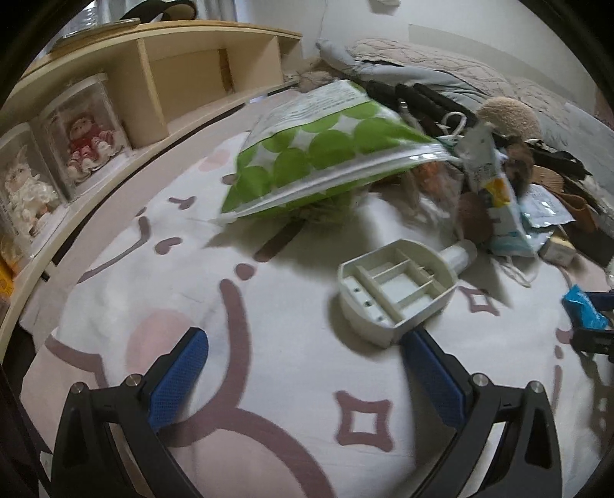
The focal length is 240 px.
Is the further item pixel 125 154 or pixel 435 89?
pixel 435 89

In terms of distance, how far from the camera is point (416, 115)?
0.21 meters

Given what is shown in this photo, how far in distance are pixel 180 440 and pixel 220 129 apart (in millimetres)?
497

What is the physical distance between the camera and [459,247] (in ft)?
0.45

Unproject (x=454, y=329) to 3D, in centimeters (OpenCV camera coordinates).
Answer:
(8.3, 3.7, 10.7)

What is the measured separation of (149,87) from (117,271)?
0.40 m

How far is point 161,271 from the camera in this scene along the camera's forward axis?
13.1 cm

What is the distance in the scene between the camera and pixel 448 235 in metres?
0.16

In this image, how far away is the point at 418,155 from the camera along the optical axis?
10.3cm

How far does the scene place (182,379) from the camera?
7.6 centimetres

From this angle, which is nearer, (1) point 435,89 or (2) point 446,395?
(2) point 446,395

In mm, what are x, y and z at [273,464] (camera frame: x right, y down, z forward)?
(-12, 80, 68)

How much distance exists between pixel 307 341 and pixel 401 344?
4.6cm

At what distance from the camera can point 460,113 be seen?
0.19m

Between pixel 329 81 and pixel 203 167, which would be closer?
pixel 203 167

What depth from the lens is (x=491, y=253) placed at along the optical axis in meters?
0.15

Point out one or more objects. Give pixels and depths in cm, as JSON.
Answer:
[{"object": "patterned cloth", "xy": [292, 307], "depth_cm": 12.1}, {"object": "white compartmented tray", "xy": [395, 285], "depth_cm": 11.5}, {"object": "green-dotted pouch", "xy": [326, 153], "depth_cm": 11.6}]

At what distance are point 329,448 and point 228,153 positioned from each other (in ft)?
0.94
